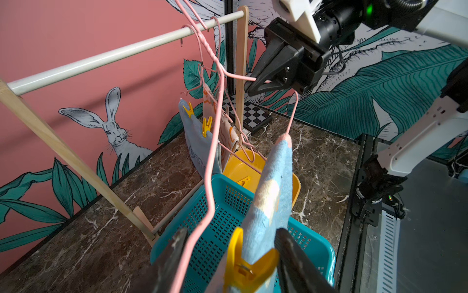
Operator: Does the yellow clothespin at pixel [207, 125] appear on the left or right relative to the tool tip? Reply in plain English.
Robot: The side of the gripper that the yellow clothespin at pixel [207, 125] is on is the left.
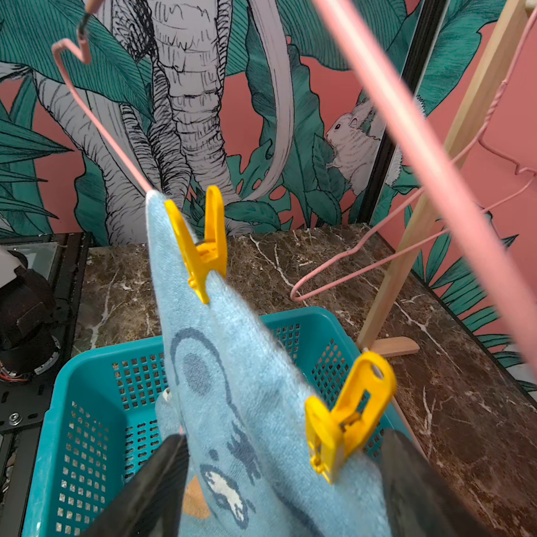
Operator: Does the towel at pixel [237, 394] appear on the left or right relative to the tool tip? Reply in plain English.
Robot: The side of the gripper that the towel at pixel [237, 394] is on is the left.
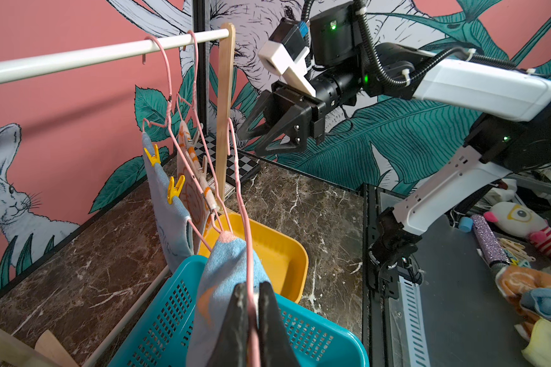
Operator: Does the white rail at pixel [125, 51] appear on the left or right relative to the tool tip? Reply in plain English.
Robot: The side of the gripper that the white rail at pixel [125, 51] is on is the left.
